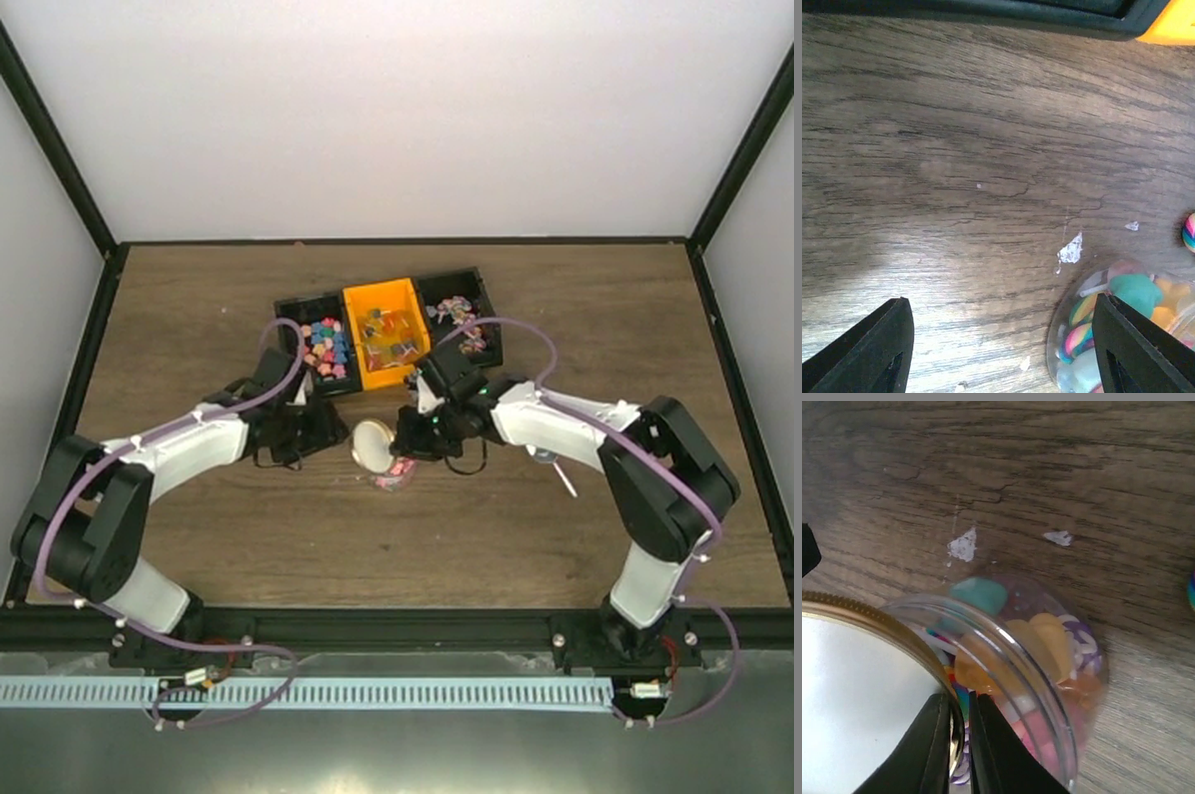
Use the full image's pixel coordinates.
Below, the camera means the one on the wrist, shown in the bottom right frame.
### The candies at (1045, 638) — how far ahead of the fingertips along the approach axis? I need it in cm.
2.1 cm

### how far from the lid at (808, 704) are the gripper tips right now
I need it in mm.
45 mm

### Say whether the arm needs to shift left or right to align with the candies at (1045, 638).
right

